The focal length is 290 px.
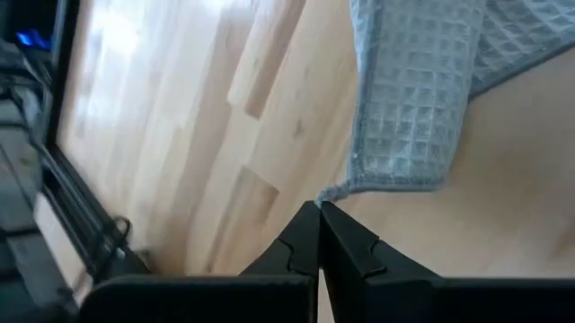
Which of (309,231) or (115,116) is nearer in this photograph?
(309,231)

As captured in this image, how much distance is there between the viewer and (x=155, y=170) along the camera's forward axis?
0.329 meters

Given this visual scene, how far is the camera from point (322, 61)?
206 millimetres

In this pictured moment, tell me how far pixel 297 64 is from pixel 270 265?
18.5 centimetres

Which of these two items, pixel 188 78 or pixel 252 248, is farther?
pixel 188 78

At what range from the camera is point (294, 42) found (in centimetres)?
22.0

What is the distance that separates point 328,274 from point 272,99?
0.173 meters

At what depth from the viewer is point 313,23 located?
0.210 m

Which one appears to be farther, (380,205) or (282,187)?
(282,187)

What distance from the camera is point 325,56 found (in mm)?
205

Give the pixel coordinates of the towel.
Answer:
(339, 189)

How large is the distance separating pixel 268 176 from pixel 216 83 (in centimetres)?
10.4

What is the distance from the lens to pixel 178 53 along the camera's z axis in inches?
11.94

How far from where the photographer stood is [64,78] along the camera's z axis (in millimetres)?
476

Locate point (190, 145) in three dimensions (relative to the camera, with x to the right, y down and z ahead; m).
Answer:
(-0.099, -0.019, 0.292)

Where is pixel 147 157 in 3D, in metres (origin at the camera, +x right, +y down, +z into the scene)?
(-0.166, -0.008, 0.338)

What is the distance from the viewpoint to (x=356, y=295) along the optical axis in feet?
0.199

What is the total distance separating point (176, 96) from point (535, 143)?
0.296 meters
